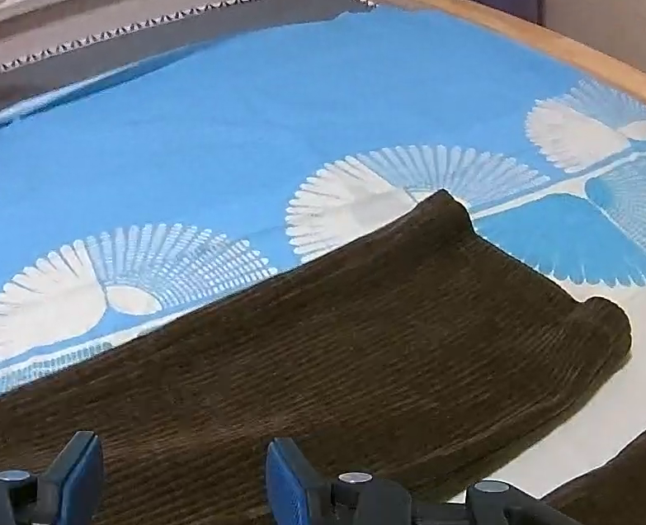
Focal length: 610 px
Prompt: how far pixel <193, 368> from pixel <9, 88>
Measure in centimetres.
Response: Estimated: 91 cm.

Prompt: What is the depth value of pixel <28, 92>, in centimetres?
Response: It's roughly 101 cm from the lens.

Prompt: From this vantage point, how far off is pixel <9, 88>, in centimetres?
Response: Depth: 105 cm.

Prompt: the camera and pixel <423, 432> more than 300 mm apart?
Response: yes

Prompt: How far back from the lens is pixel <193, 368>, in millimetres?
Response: About 424 mm from the camera.

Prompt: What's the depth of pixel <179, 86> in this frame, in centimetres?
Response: 92 cm or so.

